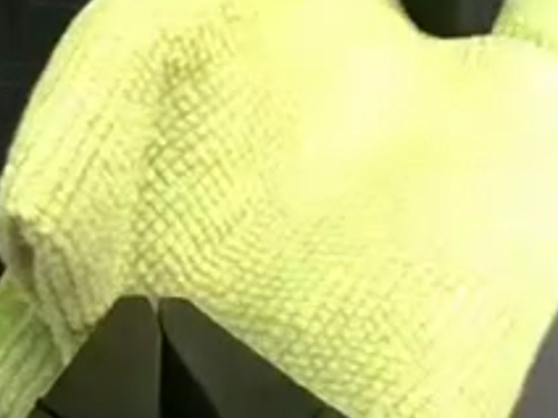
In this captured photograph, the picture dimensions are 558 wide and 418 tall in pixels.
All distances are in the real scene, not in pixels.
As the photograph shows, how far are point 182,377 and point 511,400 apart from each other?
63mm

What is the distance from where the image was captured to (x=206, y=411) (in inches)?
3.04

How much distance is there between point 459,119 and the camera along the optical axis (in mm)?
139

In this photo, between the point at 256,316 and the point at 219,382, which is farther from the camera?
the point at 256,316

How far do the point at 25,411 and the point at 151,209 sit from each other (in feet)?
0.104

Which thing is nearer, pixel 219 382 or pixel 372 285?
pixel 219 382

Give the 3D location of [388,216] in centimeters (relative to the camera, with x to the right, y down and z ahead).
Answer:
(1.5, 0.1, 12.9)

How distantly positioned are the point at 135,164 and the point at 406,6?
0.184 ft

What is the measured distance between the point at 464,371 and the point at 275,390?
0.161 feet

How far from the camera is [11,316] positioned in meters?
0.112

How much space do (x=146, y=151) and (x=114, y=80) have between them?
11mm

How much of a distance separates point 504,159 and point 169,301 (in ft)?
0.194

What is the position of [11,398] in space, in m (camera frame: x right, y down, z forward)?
(-0.035, 0.025, 0.108)

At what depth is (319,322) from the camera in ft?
0.392

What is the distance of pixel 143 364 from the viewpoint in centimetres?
8.4

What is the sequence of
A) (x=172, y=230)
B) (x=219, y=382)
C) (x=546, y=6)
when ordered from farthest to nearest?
(x=546, y=6) → (x=172, y=230) → (x=219, y=382)

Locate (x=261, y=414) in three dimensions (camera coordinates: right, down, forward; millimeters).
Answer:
(-2, 18, 75)

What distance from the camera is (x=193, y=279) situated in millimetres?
116

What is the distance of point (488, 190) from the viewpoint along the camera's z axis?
0.135 meters

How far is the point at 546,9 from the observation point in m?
0.150

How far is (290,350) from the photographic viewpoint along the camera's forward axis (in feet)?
0.384

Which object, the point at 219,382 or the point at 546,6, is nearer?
the point at 219,382

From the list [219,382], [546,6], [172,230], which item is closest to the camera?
[219,382]
